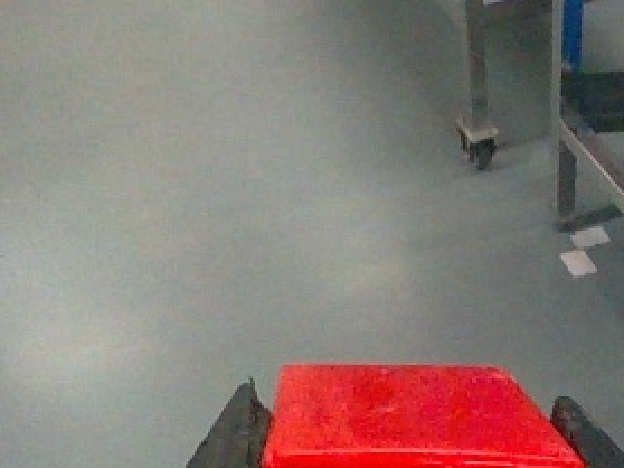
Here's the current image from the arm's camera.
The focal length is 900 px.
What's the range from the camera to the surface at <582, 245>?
1731 millimeters
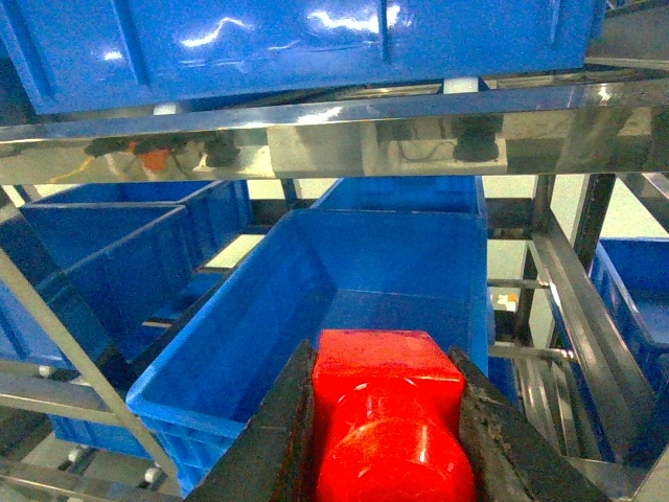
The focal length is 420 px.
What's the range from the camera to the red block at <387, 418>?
72 millimeters
